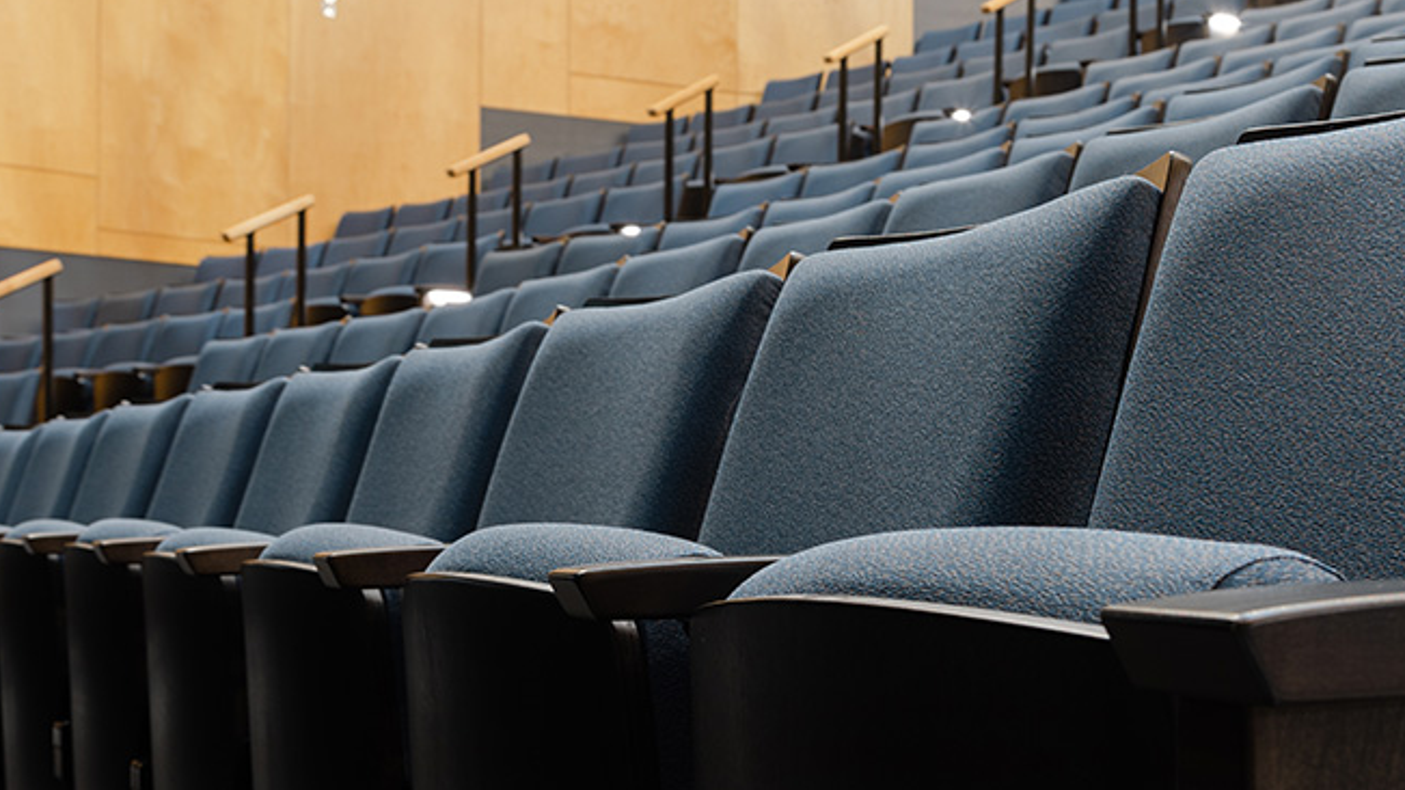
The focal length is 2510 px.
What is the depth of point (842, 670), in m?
1.28
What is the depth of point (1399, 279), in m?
1.50
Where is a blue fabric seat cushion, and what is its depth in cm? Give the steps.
Position in the image: (1028, 566)
Endpoints: (739, 592), (1334, 570)
Apparent size = sqrt((1334 - 739)**2 + (592 - 570)**2) = 595 px
True size ~ 29.5 cm
Depth = focal length * true size / apparent size = 2510 * 29.5 / 595 = 124.4 cm
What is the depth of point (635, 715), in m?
1.59
